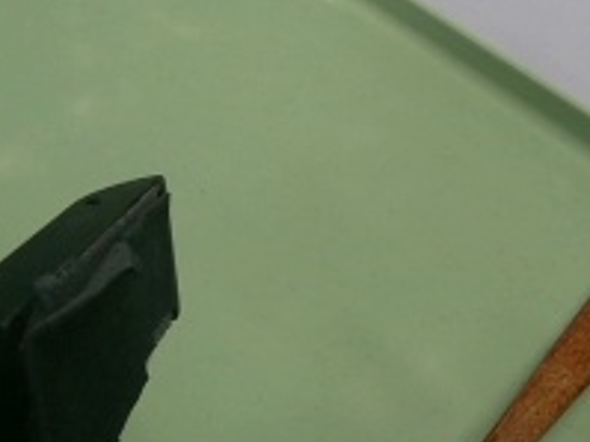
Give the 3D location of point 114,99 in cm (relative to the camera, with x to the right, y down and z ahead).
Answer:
(-6.2, -4.3, 23.7)

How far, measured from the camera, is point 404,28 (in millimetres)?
236

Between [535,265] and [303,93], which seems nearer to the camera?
[535,265]

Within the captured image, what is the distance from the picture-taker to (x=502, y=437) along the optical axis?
0.517 feet

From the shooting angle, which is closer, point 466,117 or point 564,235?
point 564,235

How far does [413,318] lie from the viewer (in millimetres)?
184

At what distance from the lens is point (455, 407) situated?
17.0 cm

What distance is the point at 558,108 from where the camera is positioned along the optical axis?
204mm

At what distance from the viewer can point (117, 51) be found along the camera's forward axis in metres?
0.248

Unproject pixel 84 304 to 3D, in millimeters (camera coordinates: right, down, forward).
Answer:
(-22, 9, 74)

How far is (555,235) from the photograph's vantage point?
0.190 meters

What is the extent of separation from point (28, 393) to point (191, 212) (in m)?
0.145

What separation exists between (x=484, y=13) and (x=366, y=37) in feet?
0.162

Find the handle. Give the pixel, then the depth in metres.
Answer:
[570,378], 0.163 metres

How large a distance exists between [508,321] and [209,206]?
0.099 m

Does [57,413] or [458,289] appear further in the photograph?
[458,289]

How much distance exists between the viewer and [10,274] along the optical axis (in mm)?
73

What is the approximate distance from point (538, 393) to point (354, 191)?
82mm
